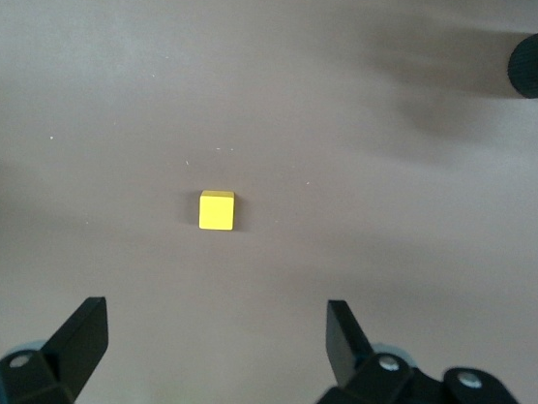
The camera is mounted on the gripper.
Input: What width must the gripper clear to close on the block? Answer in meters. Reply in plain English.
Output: The block is approximately 0.053 metres in width.
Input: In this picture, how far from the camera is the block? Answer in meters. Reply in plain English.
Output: The depth of the block is 0.556 metres.
